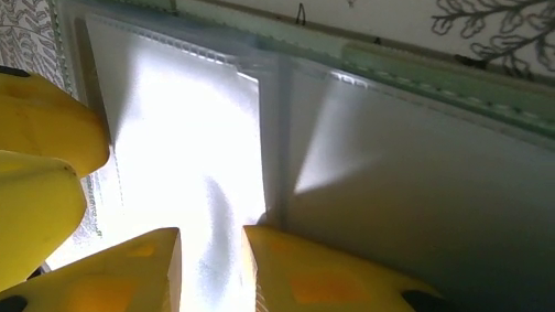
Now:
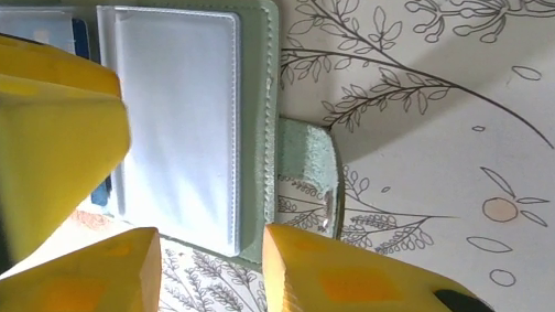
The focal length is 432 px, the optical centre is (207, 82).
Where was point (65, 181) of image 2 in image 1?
moved
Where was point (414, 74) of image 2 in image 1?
out of view
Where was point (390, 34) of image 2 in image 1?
out of view
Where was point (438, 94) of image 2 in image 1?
out of view
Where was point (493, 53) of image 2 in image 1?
out of view
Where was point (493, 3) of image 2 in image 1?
out of view
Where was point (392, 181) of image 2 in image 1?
out of view
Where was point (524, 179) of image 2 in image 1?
out of view
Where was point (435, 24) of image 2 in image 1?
out of view
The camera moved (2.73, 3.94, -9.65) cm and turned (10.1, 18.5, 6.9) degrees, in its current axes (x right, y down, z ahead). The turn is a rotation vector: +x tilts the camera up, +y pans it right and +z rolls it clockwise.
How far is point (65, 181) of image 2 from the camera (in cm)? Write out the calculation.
In image 1: it moved, so can't triangulate
Depth ≈ 9.5 cm
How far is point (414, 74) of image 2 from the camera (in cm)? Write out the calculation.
In image 1: out of view, so can't triangulate
Depth ≈ 12.9 cm
